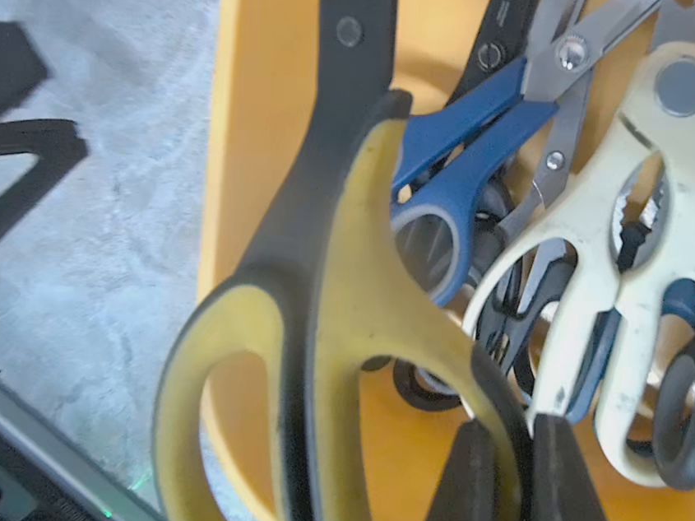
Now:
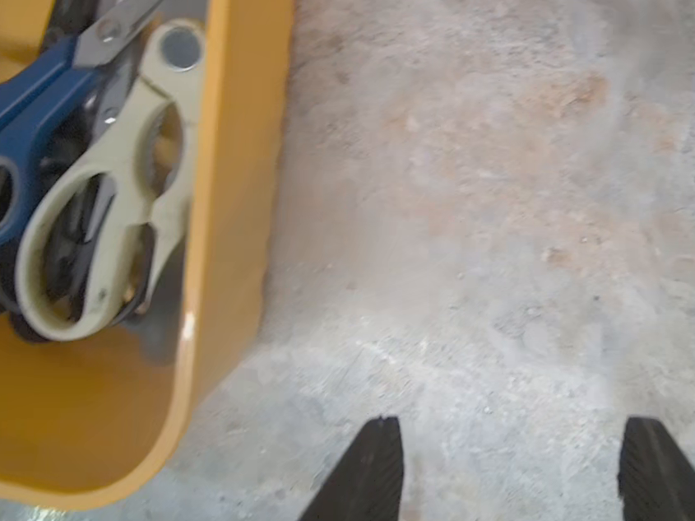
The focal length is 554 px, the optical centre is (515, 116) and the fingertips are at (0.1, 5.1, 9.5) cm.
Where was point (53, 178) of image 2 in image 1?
[484, 234]
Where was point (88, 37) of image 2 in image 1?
[542, 61]
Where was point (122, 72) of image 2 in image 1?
[570, 111]
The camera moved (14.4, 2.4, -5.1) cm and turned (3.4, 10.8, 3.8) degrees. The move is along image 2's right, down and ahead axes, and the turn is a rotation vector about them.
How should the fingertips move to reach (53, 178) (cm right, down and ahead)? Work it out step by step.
In image 1: (484, 234)
Lens distortion: small
Without the rotation = (484, 234) rotated by (-3.4, -10.8, -3.8) degrees = (385, 278)
Shift in x = 385 - 53 = 332 px
Pixels from centre = 385 - 515 = -130 px
Depth = (focal length * move right - pixels from centre * move ahead) / shift = (554 * 14.4 - (-130) * (-5.1)) / 332 = (7977.6 - 663) / 332 = 7314.6 / 332 = 22.0 cm
Right of the camera ≈ -18.4 cm
Down from the camera ≈ 2.2 cm
From the fingertips = (right, down, depth) - fingertips = (-18.4, 2.2, 22.0) - (0.1, 5.1, 9.5) = (-18.5, -2.9, 12.5) cm
Would closing now pinch that exact spot? no
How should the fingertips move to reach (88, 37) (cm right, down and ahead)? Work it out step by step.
In image 1: (542, 61)
Lens distortion: small
Without the rotation = (542, 61) rotated by (-3.4, -10.8, -3.8) degrees = (435, 96)
Shift in x = 435 - 88 = 347 px
Pixels from centre = 435 - 515 = -80 px
Depth = (focal length * move right - pixels from centre * move ahead) / shift = (554 * 14.4 - (-80) * (-5.1)) / 347 = (7977.6 - 408) / 347 = 7569.6 / 347 = 21.8 cm
Right of the camera ≈ -16.8 cm
Down from the camera ≈ -2.9 cm
From the fingertips = (right, down, depth) - fingertips = (-16.8, -2.9, 21.8) - (0.1, 5.1, 9.5) = (-16.9, -8.0, 12.3) cm
Would closing now pinch that exact spot? no
